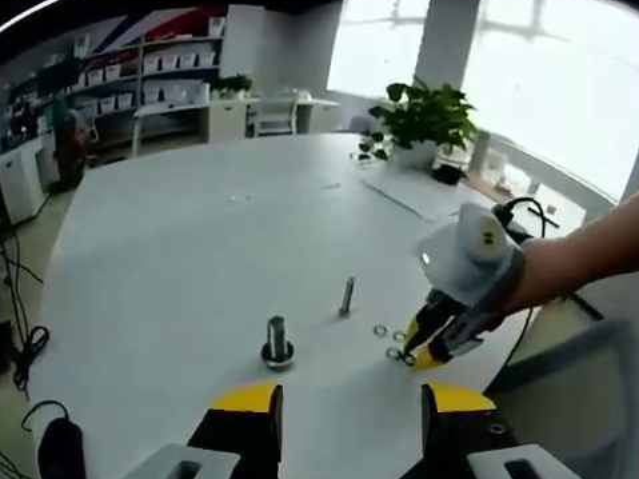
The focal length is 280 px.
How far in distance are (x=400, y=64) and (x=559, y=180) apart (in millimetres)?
2196

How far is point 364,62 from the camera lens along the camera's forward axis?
3.228 m

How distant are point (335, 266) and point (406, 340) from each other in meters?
0.176

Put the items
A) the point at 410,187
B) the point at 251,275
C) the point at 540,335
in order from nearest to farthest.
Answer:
the point at 251,275, the point at 410,187, the point at 540,335

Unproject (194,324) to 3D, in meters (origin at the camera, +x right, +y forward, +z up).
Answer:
(-0.162, 0.323, -0.105)

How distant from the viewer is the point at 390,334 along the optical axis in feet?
1.127

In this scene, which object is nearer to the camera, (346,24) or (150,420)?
(150,420)

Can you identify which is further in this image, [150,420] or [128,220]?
[128,220]

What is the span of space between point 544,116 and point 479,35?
40.26 inches

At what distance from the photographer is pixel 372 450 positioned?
8.35 inches

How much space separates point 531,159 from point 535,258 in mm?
2391

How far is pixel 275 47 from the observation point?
446.1 cm

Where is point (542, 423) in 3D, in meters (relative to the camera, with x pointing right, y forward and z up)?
(1.104, 0.848, -0.915)

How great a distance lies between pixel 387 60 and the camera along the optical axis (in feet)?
9.628

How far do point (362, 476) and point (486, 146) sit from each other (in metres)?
1.290

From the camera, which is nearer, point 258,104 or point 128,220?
point 128,220

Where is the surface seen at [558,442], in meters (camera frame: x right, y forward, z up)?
(1.171, 0.730, -1.000)

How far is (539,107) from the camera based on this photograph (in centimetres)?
166.4

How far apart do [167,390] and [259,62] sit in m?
5.549

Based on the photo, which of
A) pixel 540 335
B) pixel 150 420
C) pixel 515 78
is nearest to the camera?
pixel 150 420

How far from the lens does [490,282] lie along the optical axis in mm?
190

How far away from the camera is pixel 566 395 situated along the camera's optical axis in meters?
0.951

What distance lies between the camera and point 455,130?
0.930 metres
